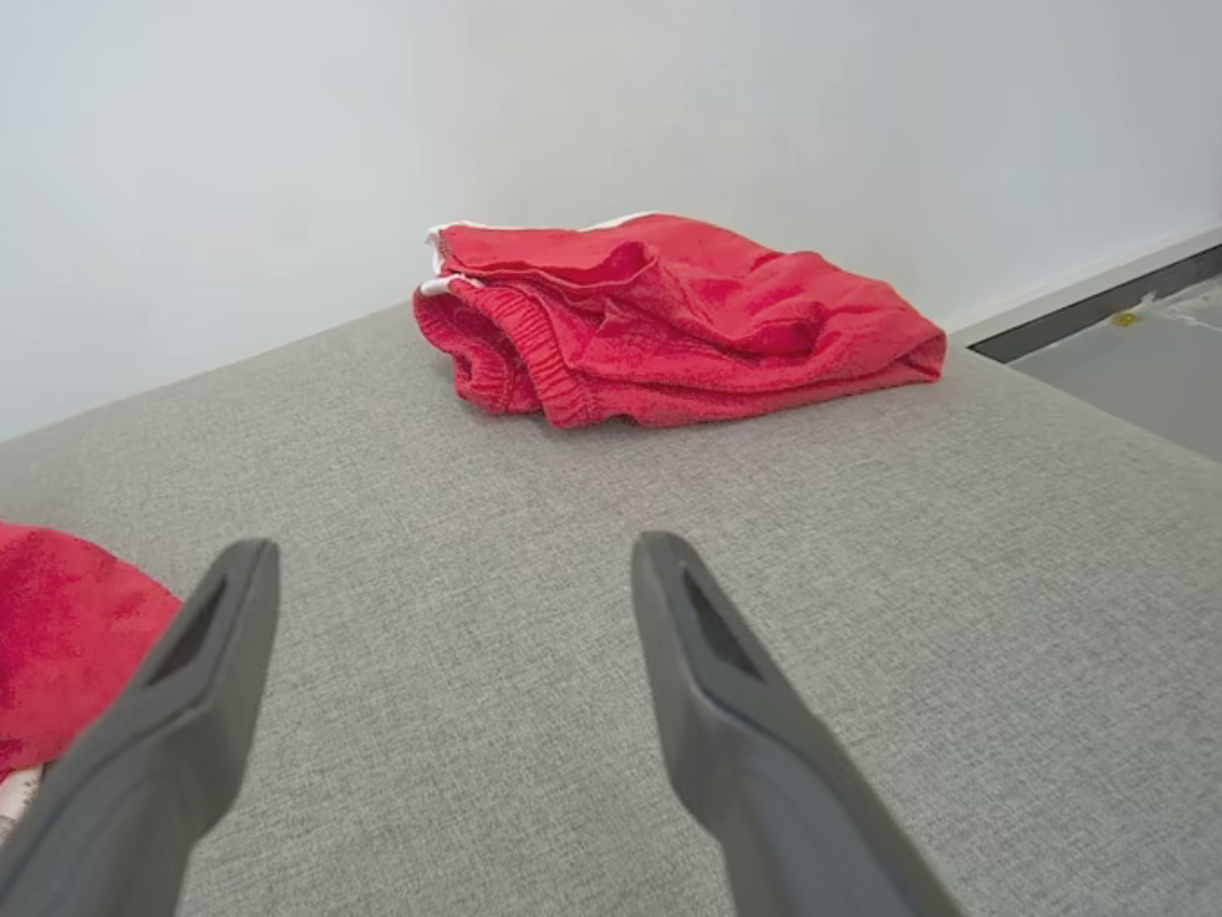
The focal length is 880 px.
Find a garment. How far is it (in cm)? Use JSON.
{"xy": [642, 321], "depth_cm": 29.9}
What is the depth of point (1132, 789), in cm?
17.5
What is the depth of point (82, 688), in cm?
22.5
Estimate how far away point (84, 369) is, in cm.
61.8
